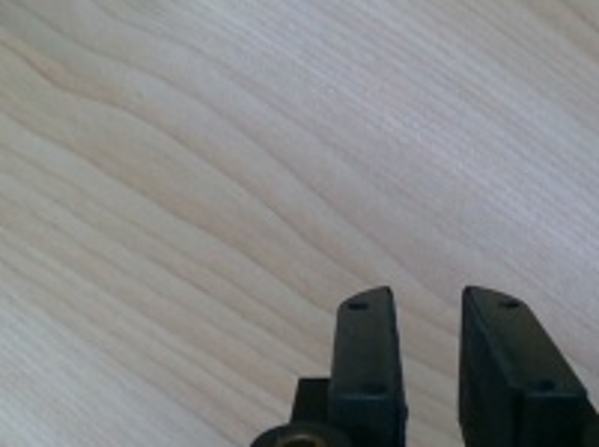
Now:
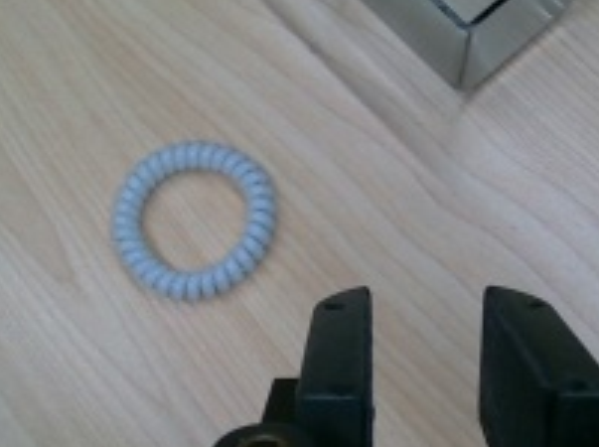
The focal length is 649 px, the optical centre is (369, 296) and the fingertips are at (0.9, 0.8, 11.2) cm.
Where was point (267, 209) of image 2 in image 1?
out of view
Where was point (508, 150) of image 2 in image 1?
[123, 15]
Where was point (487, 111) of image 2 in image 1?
out of view
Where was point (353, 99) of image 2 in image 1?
out of view
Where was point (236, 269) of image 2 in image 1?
out of view
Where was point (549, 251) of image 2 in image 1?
[180, 111]
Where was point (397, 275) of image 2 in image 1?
[24, 170]
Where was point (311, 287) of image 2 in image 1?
out of view
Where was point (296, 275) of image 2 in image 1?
out of view
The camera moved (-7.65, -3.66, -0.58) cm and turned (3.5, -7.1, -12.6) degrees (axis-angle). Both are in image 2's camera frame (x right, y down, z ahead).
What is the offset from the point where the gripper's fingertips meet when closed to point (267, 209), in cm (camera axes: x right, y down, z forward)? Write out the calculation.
Same point in image 1: out of view, so can't triangulate
Depth ≈ 20.6 cm
Right of the camera = (x − centre x) × depth / focal length = (267 − 369) × 20.6 / 649 = -3.2 cm
Down from the camera = (y − centre y) × depth / focal length = (209 − 296) × 20.6 / 649 = -2.8 cm
From the fingertips = (right, down, depth) − fingertips = (-3.2, -2.8, 20.6) − (0.9, 0.8, 11.2) = (-4.1, -3.6, 9.4) cm
Between the fingers? no
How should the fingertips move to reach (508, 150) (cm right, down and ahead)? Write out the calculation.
Same point in image 1: (123, 15)
Lens distortion: small
Without the rotation = (123, 15) rotated by (-3.5, 7.1, 12.6) degrees = (274, 33)
Shift in x = 274 − 508 = -234 px
Pixels from centre = 274 − 369 = -95 px
Depth = (focal length × move right − pixels from centre × move ahead) / shift = (649 × (-7.65) − (-95) × (-0.58)) / (-234) = (-4964.85 − 55.1) / (-234) = -5019.95 / (-234) = 21.5 cm
Right of the camera = (x − centre x) × depth / focal length = (508 − 369) × 21.5 / 649 = 4.6 cm
Down from the camera = (y − centre y) × depth / focal length = (150 − 296) × 21.5 / 649 = -4.8 cm
From the fingertips = (right, down, depth) − fingertips = (4.6, -4.8, 21.5) − (0.9, 0.8, 11.2) = (3.7, -5.6, 10.3) cm
Between the fingers? no
